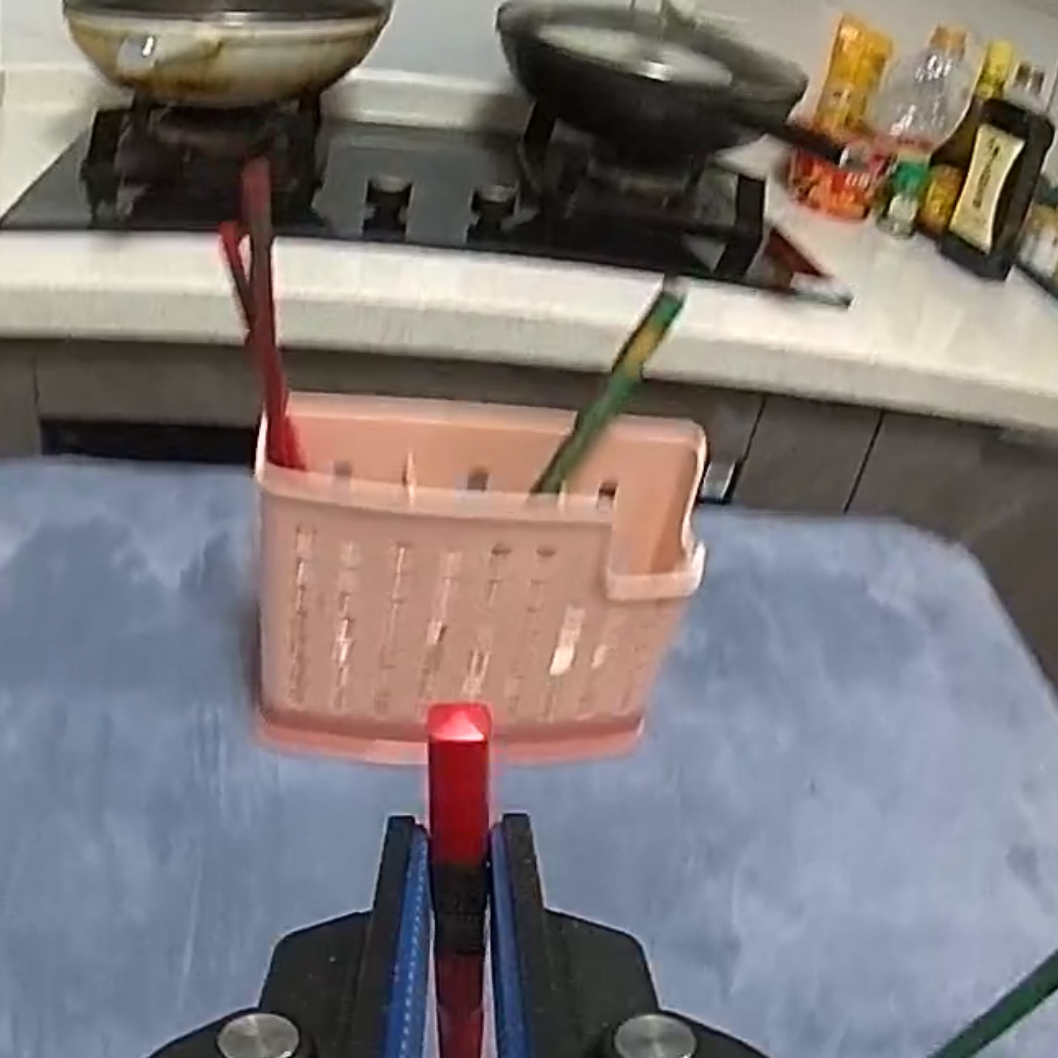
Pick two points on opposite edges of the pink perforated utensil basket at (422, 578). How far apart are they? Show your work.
True span ≈ 18.1 cm
Edge pixels: (259, 575), (696, 588)
Span in the image = √((696 − 259)² + (588 − 575)²) = 437 px
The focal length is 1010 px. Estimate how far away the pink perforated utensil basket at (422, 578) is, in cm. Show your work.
Distance from the camera = focal length × true span ÷ span in the image = 1010 × 18.1 ÷ 437 = 41.8 cm
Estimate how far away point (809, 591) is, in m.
0.605
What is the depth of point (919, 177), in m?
1.092
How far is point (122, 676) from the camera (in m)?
0.474
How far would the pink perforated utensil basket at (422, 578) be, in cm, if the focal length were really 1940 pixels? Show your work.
Distance from the camera = focal length × true span ÷ span in the image = 1940 × 18.1 ÷ 437 = 80.4 cm
